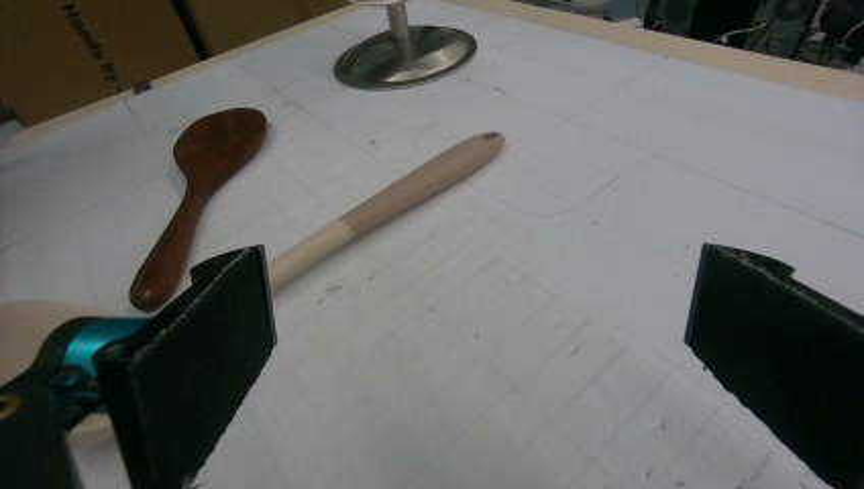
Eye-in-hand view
Which has fewer pixel columns between it and the image's right edge: the ladle handle at pixel (159, 272) or the beige handle at pixel (471, 153)?
Answer:
The beige handle.
Pick the item nearer the photo's left edge: the ladle handle at pixel (159, 272) or the beige handle at pixel (471, 153)?
Answer:
The ladle handle.
